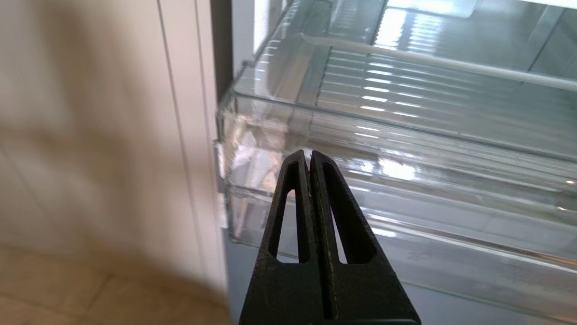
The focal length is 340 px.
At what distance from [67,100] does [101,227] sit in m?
0.420

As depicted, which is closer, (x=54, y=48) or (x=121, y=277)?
(x=54, y=48)

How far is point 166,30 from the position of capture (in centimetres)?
45.4

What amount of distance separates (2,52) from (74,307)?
793 millimetres

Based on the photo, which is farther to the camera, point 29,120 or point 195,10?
point 29,120

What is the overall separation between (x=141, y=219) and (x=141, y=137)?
0.282 metres

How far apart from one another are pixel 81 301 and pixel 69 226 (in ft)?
0.885

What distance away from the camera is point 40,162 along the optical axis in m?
0.724

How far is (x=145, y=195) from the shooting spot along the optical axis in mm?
727

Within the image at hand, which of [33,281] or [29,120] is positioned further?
[33,281]

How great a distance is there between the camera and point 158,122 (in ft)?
1.871

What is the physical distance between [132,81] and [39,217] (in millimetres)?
652

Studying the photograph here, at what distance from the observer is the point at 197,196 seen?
2.260 feet

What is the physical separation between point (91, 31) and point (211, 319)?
2.758ft

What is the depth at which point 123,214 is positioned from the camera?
2.631 feet

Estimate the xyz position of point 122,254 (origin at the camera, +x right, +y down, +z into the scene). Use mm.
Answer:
(-488, 269, 957)

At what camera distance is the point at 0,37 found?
1.683 feet

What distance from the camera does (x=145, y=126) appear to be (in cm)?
58.2

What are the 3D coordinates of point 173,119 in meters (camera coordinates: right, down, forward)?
(-0.195, -0.072, 0.560)

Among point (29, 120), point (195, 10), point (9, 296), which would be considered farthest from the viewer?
point (9, 296)

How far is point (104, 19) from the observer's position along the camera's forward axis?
0.460 meters

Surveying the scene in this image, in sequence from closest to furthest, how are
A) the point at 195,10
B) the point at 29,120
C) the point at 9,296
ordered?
the point at 195,10, the point at 29,120, the point at 9,296

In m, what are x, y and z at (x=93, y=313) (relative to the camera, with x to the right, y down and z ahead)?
(-0.593, 0.460, 0.977)
